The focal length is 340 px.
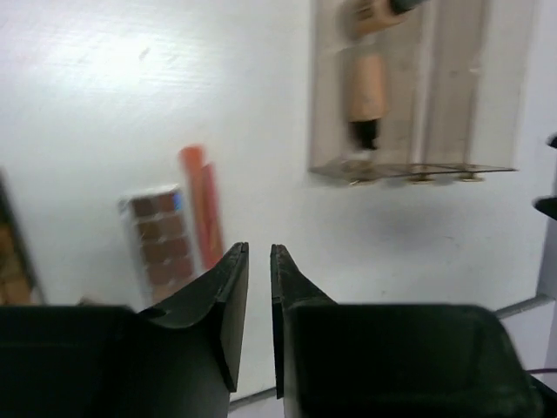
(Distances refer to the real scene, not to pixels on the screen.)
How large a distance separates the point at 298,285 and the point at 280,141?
0.254m

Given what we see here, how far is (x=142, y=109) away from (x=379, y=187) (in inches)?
10.46

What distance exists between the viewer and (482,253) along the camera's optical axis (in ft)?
1.649

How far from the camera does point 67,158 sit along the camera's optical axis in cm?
26.3

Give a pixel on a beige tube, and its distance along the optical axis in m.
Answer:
(367, 87), 0.324 m

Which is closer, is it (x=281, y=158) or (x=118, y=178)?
(x=118, y=178)

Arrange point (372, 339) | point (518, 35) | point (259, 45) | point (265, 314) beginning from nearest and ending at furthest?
point (372, 339) → point (259, 45) → point (265, 314) → point (518, 35)

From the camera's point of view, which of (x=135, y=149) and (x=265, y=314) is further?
(x=265, y=314)

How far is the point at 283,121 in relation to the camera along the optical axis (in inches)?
13.00

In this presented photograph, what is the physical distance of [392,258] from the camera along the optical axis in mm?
428

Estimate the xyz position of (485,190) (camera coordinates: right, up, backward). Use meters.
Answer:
(0.300, 0.031, -0.476)

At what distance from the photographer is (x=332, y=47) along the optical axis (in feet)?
1.097

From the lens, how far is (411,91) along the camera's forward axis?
387mm

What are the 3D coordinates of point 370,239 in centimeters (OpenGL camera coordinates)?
(11.7, -3.2, -40.6)

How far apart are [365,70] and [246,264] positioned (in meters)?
0.258

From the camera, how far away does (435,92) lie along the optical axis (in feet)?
1.318

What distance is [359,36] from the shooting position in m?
0.337

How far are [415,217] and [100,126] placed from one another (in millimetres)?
363
